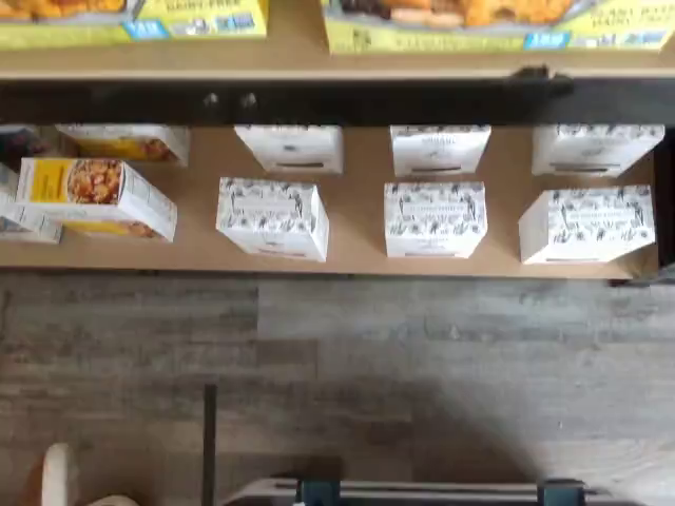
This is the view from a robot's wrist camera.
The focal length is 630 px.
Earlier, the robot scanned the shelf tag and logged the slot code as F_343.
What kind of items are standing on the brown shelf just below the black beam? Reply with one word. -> boxes
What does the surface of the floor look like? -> grey wood-grain planks
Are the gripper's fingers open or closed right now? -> open
For pixel 186,456 and pixel 294,24, which is farther from the camera? -> Pixel 186,456.
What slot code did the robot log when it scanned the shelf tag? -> F_343
Can you tell if pixel 480,424 is more than 120 centimeters away from the camera? -> Nope.
please estimate depth for the black rail @ 339,102 -> Estimated at 33.9 centimeters.
